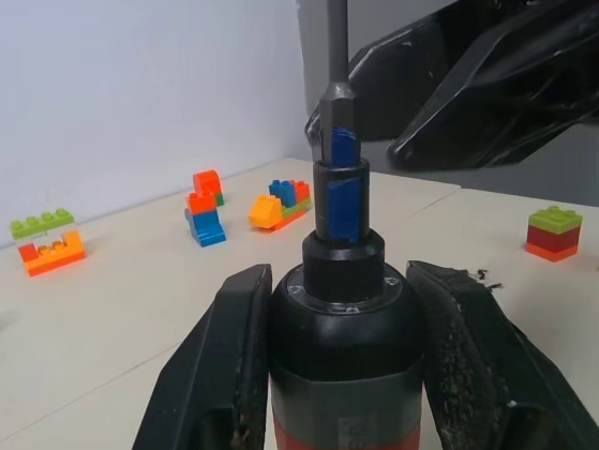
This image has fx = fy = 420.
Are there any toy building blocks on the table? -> Yes, there are.
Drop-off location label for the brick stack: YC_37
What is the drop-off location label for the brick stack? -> The drop-off location label is YC_37.
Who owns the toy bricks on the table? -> The photo can't tell me who owns the toy bricks.
For this image, determine the depth of the point located at (346, 377). -> about 0.076 meters
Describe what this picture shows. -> A black cylindrical device with a narrow shaft sits between dark gripper parts in the foreground, with small clusters of colourful toy bricks spread across a pale table behind it.
